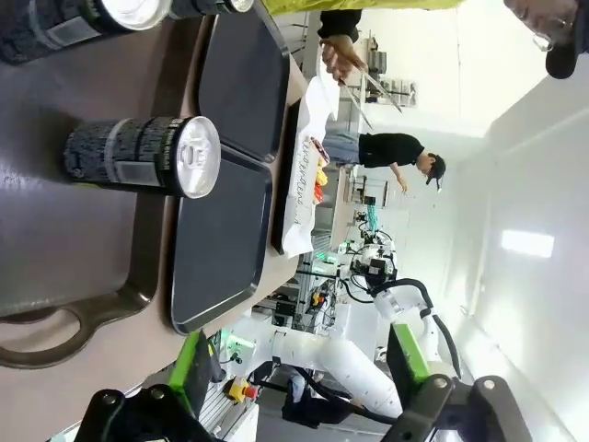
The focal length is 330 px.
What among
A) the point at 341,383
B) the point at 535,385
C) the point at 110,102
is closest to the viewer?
the point at 110,102

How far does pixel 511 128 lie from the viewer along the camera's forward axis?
317.3 cm

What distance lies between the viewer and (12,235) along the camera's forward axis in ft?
0.57

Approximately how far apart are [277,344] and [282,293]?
1914 mm

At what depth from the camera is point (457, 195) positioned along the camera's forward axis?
4.46 meters

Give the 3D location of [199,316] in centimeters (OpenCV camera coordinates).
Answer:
(-14.1, 13.5, 46.9)

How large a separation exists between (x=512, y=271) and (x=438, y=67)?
2.87 metres

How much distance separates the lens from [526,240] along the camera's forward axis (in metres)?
2.62

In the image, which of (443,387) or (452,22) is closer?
(443,387)

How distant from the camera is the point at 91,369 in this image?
26.0cm

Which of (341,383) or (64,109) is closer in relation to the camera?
(64,109)

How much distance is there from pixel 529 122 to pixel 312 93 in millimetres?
3148

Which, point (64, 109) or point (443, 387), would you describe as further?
point (64, 109)

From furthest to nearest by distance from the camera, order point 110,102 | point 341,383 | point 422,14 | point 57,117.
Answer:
point 422,14
point 341,383
point 110,102
point 57,117

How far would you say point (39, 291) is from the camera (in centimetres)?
19.9

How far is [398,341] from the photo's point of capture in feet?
0.38

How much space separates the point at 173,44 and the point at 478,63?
15.704 feet

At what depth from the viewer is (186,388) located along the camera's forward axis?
0.10 m

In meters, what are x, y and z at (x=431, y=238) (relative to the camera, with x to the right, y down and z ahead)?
(2.019, 0.187, 4.664)

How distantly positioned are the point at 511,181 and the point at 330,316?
2.42m

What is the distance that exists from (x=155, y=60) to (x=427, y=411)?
35.8 centimetres

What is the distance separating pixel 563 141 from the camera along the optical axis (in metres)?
2.07

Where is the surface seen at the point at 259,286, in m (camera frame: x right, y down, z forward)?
(-0.080, 0.138, 0.739)
